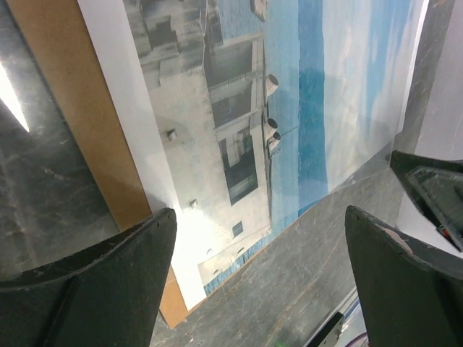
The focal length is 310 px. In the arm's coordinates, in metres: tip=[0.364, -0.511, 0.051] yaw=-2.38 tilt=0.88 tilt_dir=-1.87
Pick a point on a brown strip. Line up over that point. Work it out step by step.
Brown strip: pixel (49, 19)
Where the gripper would land: (211, 188)
Error right in the image ≈ -0.055 m
Error up in the image ≈ 0.084 m
Image right, in the arm's axes = (cos(yaw), sin(yaw)) = (cos(-2.38), sin(-2.38)) = (-0.724, -0.690)
Image up, in the arm's axes = (-sin(yaw), cos(yaw)) = (0.690, -0.724)
Move = error right × image right + error up × image up = -0.055 × (-0.724, -0.690) + 0.084 × (0.690, -0.724) = (0.098, -0.023) m
Goal = tip + move = (0.364, -0.511) + (0.098, -0.023) = (0.462, -0.534) m
Length of the move = √(0.098² + (-0.023)²) = 0.101 m
Lined up to begin with (within 0.02 m)? 0.101 ≥ 0.02, so no
